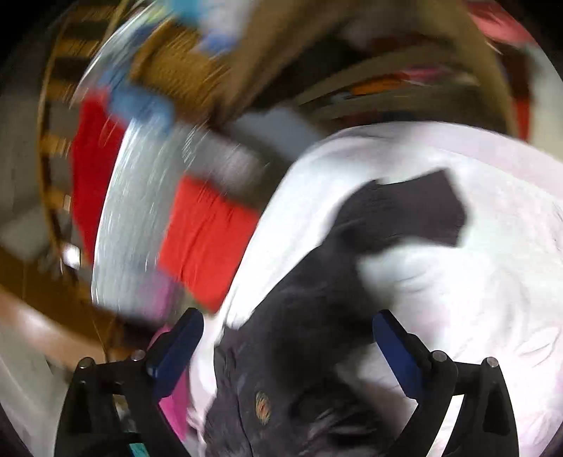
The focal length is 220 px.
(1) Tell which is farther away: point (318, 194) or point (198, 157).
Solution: Point (198, 157) is farther.
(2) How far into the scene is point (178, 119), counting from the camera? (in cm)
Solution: Maybe 35.7 cm.
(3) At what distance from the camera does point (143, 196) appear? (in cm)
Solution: That's 70.0 cm.
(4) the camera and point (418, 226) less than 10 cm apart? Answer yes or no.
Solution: No
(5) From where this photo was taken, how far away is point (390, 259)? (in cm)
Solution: It's 23.2 cm away.
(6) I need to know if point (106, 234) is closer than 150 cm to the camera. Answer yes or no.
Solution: Yes
